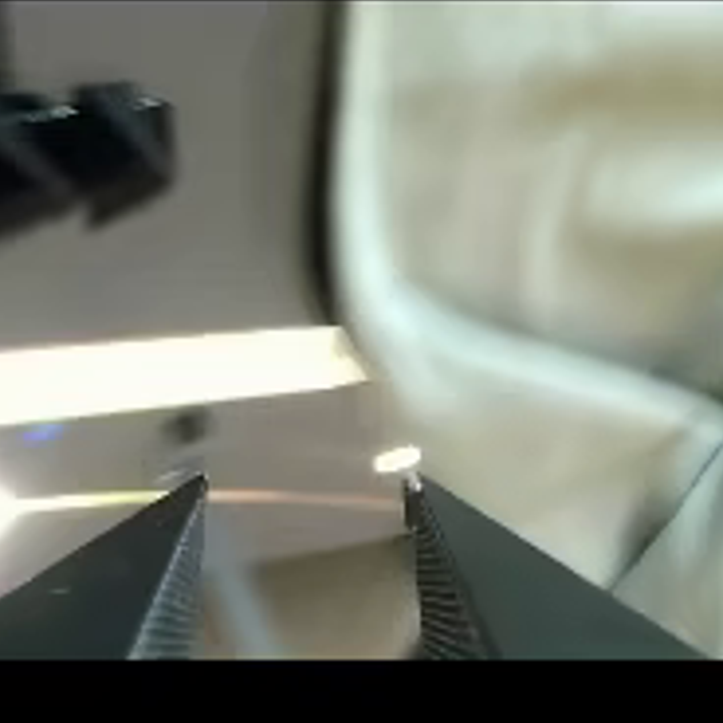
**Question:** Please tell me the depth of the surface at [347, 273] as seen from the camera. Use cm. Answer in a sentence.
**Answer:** The surface at [347, 273] appears at a camera distance of 25.3 cm.

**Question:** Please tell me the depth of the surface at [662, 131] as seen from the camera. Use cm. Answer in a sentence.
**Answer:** The surface at [662, 131] appears at a camera distance of 27.4 cm.

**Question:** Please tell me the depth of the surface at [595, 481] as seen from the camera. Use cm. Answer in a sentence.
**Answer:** The surface at [595, 481] appears at a camera distance of 32.6 cm.

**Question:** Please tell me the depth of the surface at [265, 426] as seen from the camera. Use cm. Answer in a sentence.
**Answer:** The surface at [265, 426] appears at a camera distance of 26.5 cm.

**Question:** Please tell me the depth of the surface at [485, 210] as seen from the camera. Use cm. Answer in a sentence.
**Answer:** The surface at [485, 210] appears at a camera distance of 26.2 cm.

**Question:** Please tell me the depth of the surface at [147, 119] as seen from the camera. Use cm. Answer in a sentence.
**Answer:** The surface at [147, 119] appears at a camera distance of 21.9 cm.

